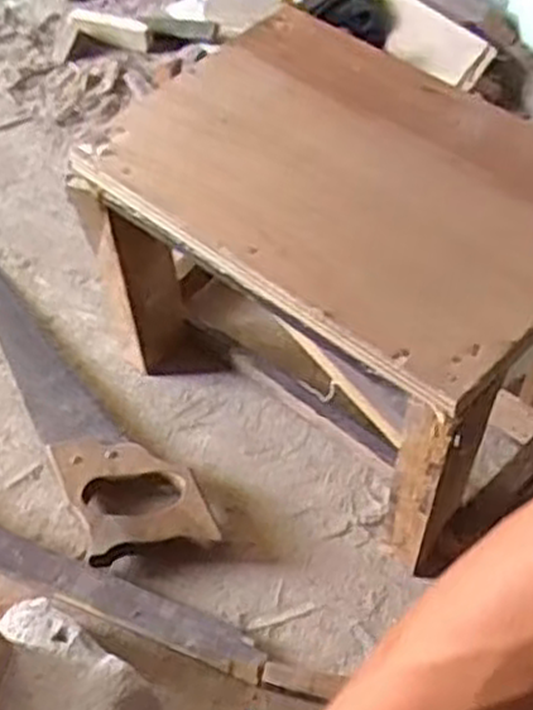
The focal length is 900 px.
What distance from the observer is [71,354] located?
78.1 centimetres

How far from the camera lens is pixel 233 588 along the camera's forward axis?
0.64m

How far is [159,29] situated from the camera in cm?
106.7

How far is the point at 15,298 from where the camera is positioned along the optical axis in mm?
824

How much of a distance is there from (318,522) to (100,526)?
16.4cm

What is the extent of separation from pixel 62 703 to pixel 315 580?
207 mm

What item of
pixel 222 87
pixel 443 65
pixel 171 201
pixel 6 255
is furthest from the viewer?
pixel 443 65

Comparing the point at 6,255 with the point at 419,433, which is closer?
the point at 419,433

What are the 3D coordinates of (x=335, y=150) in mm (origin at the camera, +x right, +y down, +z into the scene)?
(44, -131, 606)

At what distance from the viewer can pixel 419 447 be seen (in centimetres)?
52.7

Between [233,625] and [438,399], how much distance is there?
23.7cm

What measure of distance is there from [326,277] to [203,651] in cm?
26.6

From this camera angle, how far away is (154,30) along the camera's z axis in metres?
1.06

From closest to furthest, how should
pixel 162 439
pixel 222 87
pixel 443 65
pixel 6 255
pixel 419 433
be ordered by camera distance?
pixel 419 433 < pixel 222 87 < pixel 162 439 < pixel 6 255 < pixel 443 65

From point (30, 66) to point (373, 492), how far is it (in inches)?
26.29

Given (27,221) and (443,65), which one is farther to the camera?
(443,65)

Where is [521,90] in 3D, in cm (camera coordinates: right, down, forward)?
(25.4, -26.2, 94.4)

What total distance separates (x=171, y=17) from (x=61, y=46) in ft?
0.44

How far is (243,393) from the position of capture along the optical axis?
0.75 meters

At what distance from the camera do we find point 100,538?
0.63m

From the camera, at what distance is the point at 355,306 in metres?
0.52

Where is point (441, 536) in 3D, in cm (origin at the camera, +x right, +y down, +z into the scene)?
(12.6, 13.1, 63.8)
